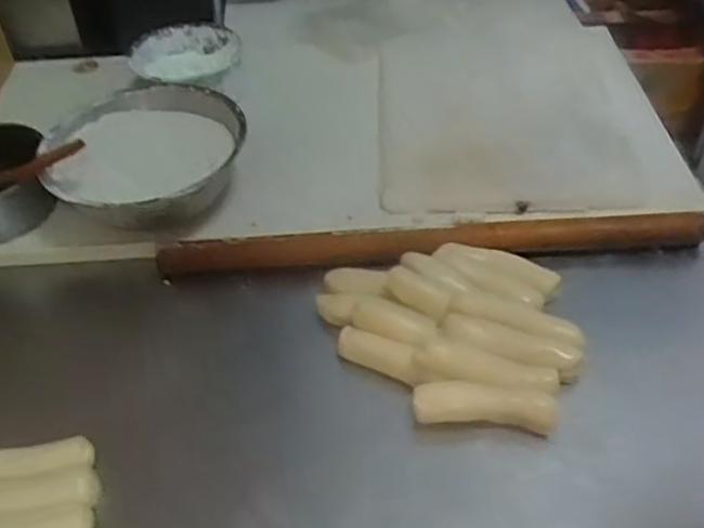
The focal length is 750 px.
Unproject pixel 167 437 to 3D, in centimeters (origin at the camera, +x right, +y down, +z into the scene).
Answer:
(-14.6, 13.8, 59.1)

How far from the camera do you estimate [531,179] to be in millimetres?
758

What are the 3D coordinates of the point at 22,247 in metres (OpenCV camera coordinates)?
(-0.331, -0.017, 0.748)

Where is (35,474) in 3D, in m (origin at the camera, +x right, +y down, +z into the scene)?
(-0.236, 0.157, 0.555)

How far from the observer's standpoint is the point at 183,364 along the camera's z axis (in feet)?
2.106

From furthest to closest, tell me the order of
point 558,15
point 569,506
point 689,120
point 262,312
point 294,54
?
point 689,120, point 558,15, point 294,54, point 262,312, point 569,506

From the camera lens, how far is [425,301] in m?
0.641

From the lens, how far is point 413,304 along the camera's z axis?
2.134 feet

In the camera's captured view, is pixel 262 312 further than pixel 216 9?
No

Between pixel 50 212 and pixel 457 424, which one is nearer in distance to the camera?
pixel 457 424

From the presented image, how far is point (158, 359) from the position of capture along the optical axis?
2.164 feet

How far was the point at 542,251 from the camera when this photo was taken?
2.361ft

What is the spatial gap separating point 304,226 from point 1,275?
30.8 cm

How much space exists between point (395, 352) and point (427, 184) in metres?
0.203

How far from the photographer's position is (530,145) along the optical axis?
85.0cm

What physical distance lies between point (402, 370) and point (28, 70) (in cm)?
67.9

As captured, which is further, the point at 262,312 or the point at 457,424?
the point at 262,312

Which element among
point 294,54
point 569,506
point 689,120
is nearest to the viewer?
point 569,506

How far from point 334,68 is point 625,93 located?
0.366 metres

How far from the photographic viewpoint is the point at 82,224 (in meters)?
0.740

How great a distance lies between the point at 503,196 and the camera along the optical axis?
0.743 meters

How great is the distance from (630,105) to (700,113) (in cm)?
148.2

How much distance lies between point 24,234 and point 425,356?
42.9cm
